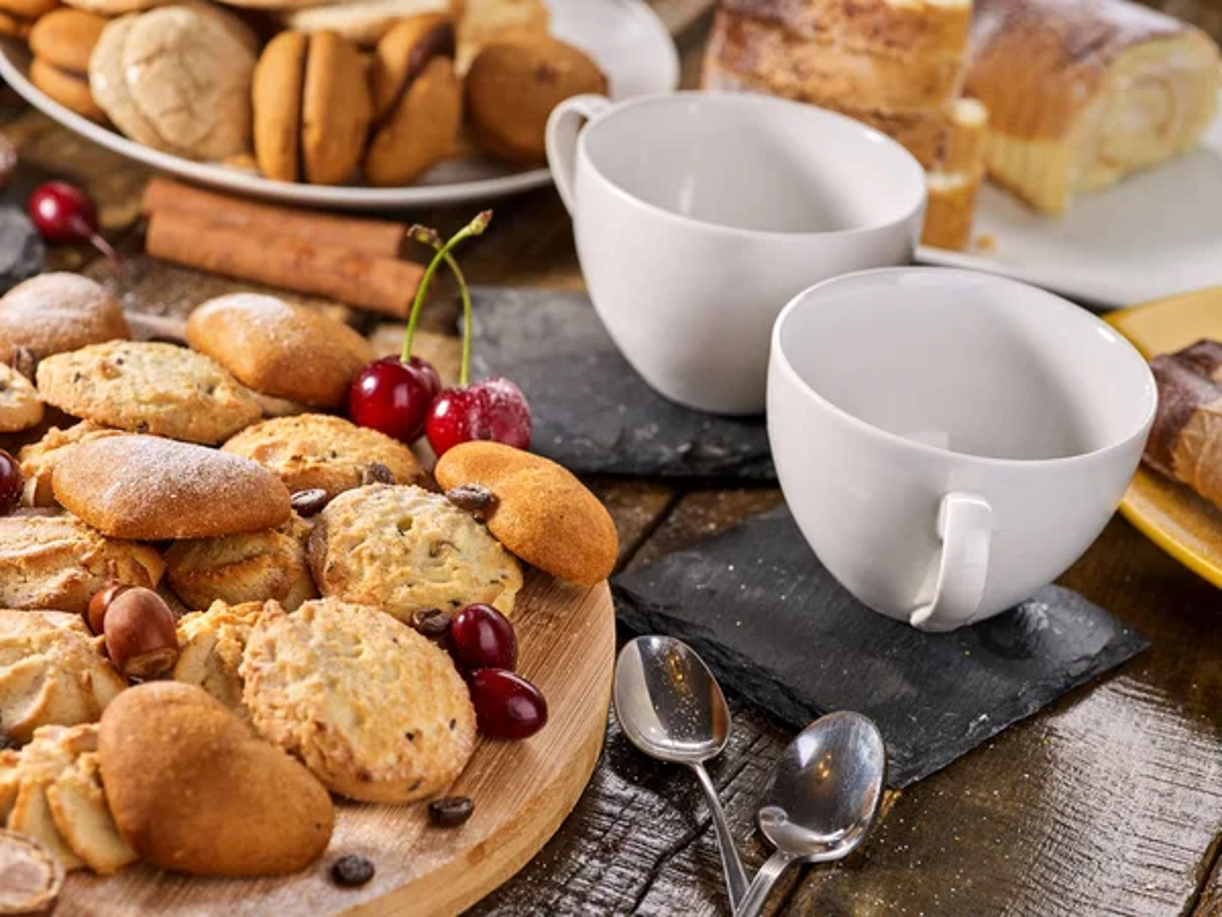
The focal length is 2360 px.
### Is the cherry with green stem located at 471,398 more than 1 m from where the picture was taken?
no

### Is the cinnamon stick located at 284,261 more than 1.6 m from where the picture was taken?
no

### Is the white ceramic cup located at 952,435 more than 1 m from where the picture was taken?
no

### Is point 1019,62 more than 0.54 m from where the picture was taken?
yes

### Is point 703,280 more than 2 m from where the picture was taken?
no

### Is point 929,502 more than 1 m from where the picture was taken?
no

